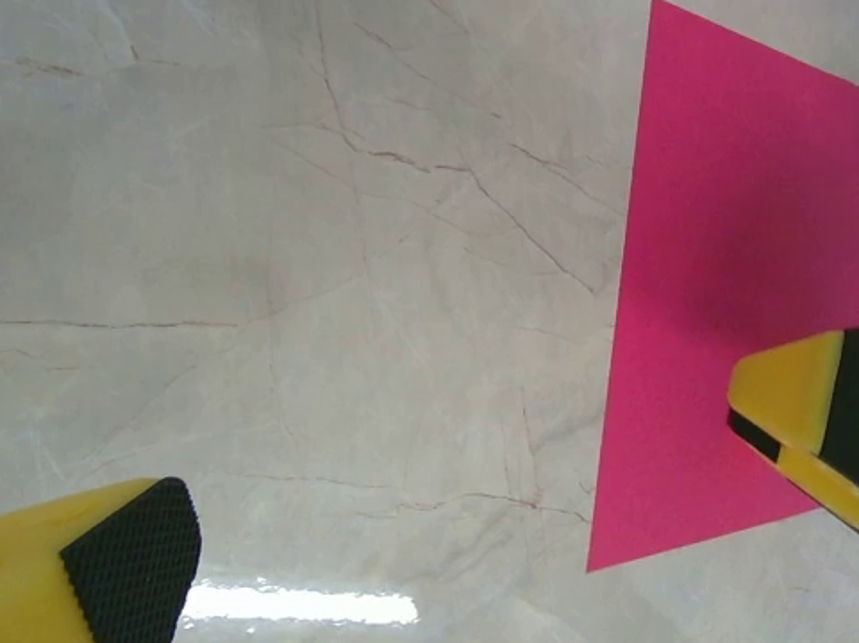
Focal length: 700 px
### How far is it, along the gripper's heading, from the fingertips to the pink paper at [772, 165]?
19.2 centimetres

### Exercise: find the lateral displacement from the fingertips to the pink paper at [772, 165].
right: 9.5 centimetres

